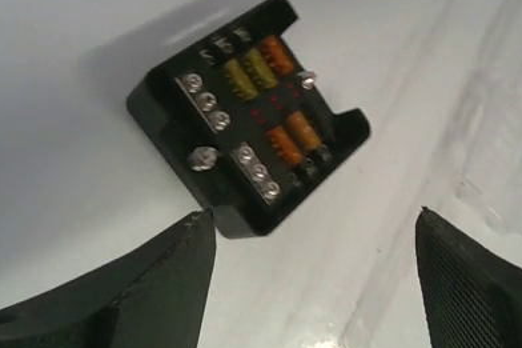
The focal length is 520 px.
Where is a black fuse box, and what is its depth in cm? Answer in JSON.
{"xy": [236, 115], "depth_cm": 23.7}
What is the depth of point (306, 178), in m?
0.252
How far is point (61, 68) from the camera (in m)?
0.223
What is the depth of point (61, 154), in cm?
21.7
